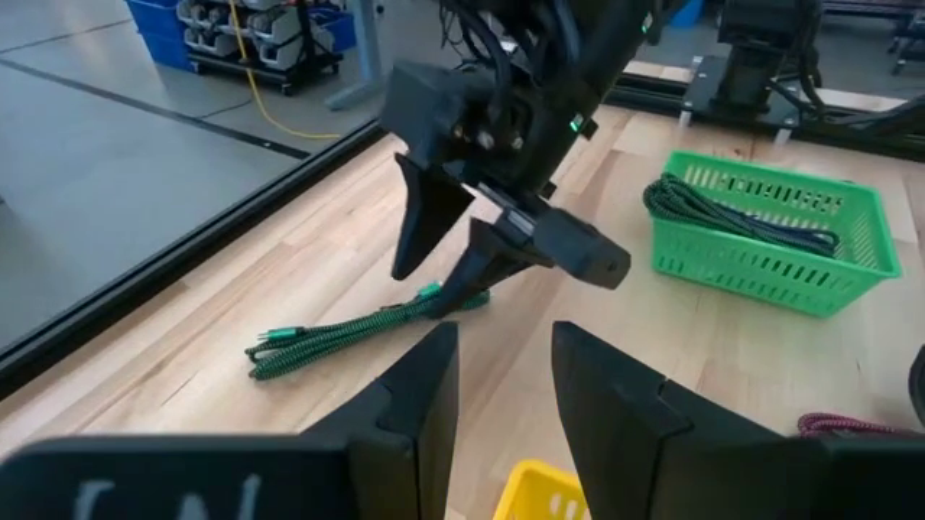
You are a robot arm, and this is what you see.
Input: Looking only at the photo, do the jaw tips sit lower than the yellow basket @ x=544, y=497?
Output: No
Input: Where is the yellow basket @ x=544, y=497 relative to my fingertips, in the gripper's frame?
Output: 2.3 cm right, 10.8 cm down, 5.9 cm forward
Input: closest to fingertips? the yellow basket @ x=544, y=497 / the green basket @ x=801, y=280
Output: The yellow basket
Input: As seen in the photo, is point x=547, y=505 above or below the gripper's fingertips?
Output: Below
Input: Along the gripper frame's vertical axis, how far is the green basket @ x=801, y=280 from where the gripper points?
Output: 6.3 cm down
